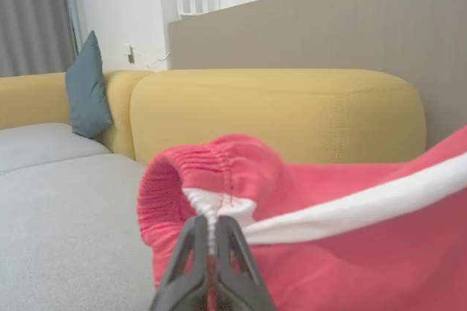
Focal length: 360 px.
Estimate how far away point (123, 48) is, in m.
2.37
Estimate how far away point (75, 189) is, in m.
1.13
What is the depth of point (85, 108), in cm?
182.5
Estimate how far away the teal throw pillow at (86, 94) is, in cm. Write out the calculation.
Physical size ≈ 43.4 cm
Edge pixels: (79, 53), (94, 137)
Size in pixels = sqrt((94 - 79)^2 + (137 - 53)^2) = 85 px
Depth = focal length * physical size / size in pixels = 360 * 43.4 / 85 = 183.8 cm
